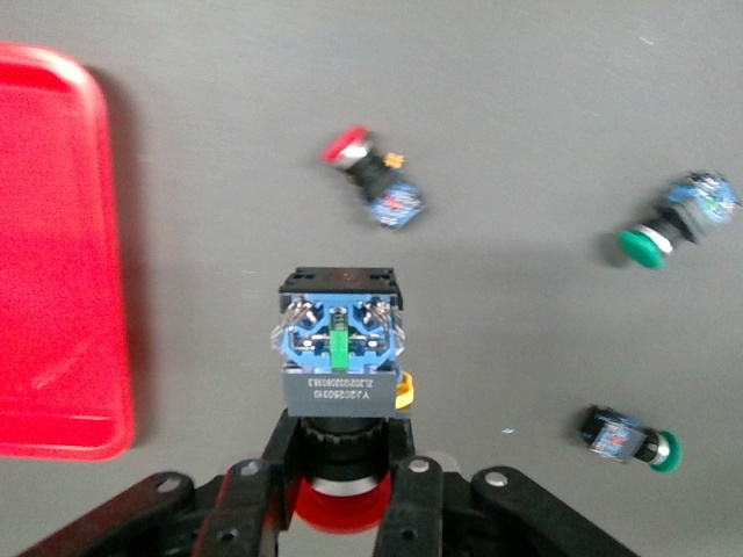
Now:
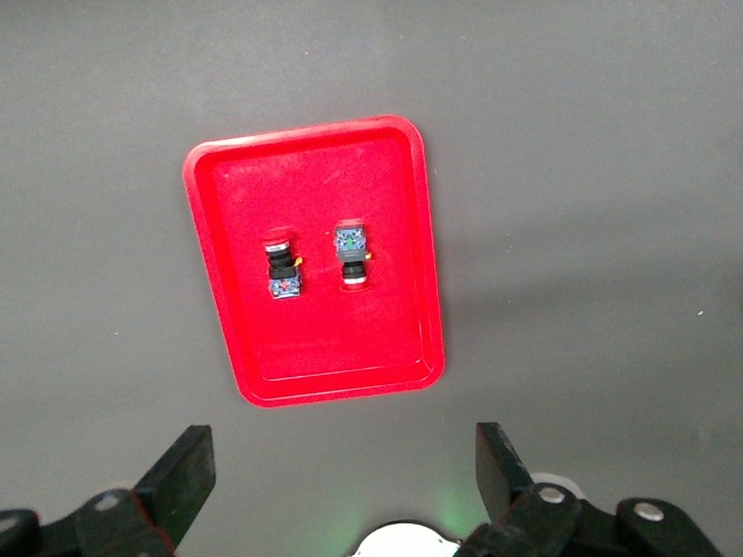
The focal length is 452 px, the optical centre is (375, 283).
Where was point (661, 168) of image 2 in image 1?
[474, 225]
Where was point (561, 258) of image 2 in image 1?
hidden
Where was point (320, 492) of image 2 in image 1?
out of view
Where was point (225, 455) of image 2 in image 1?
out of view
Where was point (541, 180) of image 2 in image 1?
[300, 204]
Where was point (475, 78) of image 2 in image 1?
[209, 27]
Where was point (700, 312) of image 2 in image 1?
[507, 430]
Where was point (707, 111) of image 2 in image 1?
[546, 159]
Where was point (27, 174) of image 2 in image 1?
out of view
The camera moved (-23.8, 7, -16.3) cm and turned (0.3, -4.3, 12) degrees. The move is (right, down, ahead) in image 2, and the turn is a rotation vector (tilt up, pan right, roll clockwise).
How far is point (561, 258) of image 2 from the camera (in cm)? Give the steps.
Match in image 1: hidden, so can't triangulate
Depth by eye ≈ 55.2 cm
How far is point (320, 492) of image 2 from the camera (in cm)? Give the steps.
Match in image 1: out of view, so can't triangulate
Depth by eye ≈ 65.2 cm
